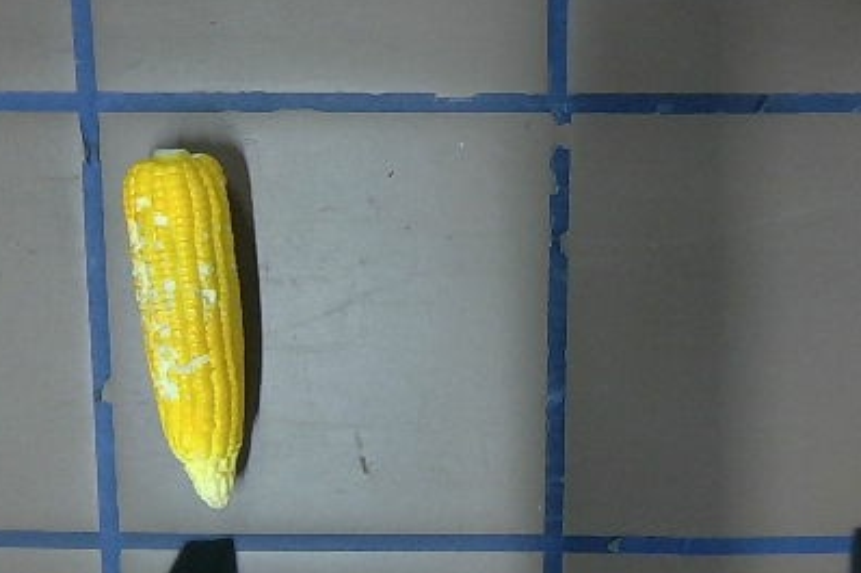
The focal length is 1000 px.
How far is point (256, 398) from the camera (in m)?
0.532
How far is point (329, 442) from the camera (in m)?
0.535
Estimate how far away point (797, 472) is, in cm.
53.5
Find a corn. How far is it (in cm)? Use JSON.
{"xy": [184, 327], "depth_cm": 47.9}
